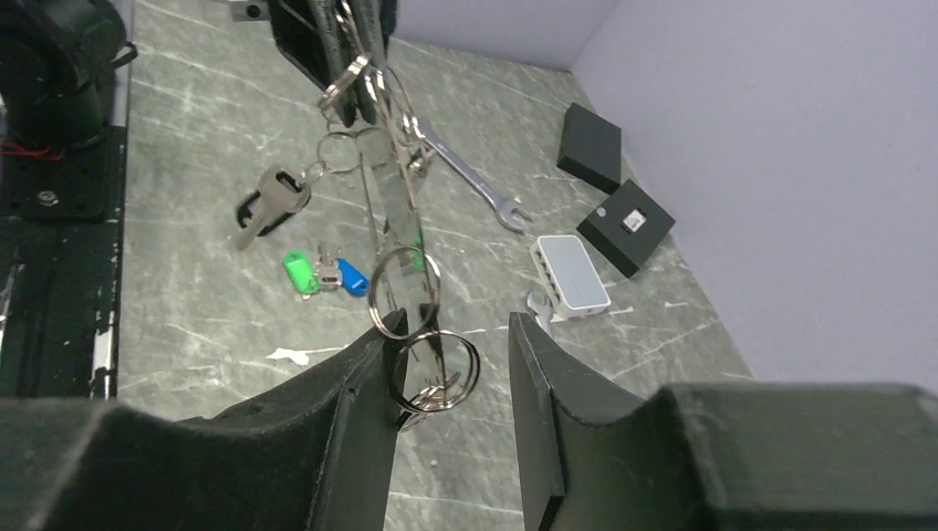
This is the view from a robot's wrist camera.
**Moving the green tag at (301, 270) the greatest distance sideways to touch a side border, which border, right or left, would it touch?**
Right

**Which vertical edge of the picture, right or left, is nearest to the green tag at (301, 270)?**
Left

